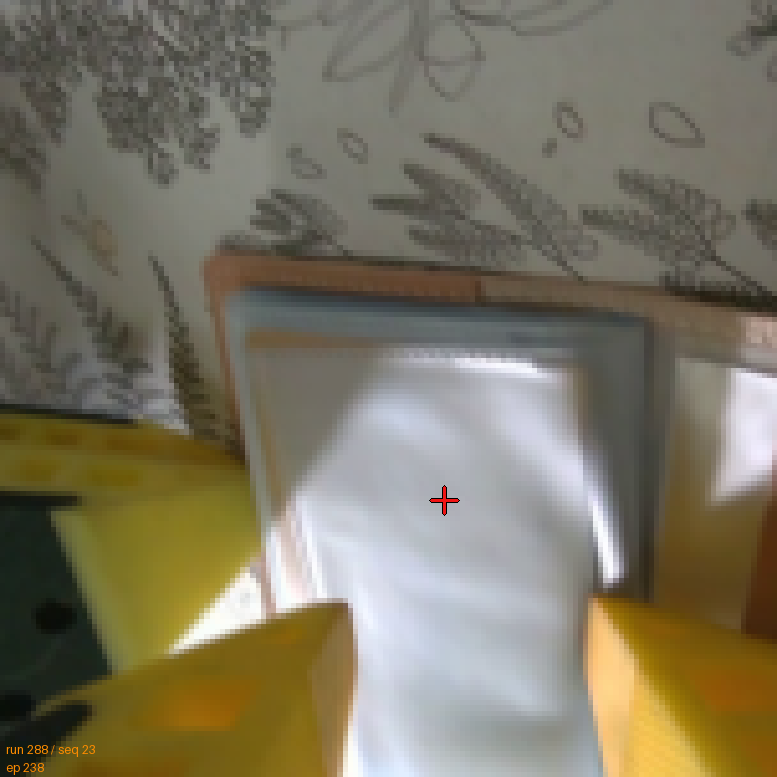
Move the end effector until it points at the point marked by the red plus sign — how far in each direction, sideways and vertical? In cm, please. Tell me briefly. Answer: Jog 0.4 cm to the left and 1.5 cm up.
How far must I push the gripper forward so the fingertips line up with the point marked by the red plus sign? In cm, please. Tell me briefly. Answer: Roughly 1.1 cm ahead of the tips.
